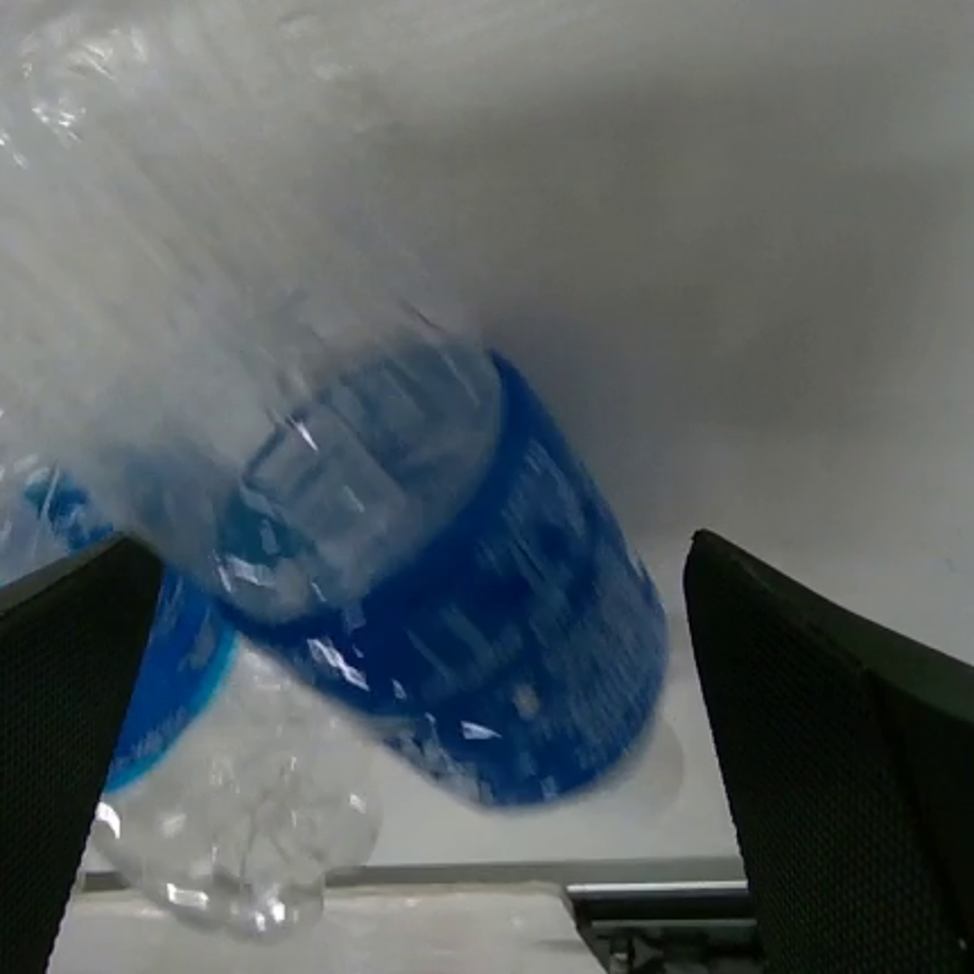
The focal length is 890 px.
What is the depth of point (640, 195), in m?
0.138
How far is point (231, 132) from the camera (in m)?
0.137
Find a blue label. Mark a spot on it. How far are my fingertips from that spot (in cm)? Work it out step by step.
Where the fingertips would meet: at (419, 544), depth ≈ 14.9 cm
Blue label: at (505, 658), depth ≈ 14.1 cm
Ahead = object depth − fingertip depth = 14.1 − 14.9 = -0.8 cm
Right of the fingertips ≈ 1.4 cm
Down from the fingertips ≈ 1.7 cm
Straight-line distance = √(ahead² + right² + down²) = √((-0.8)² + 1.4² + 1.7²) = 2.3 cm
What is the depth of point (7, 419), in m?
0.188
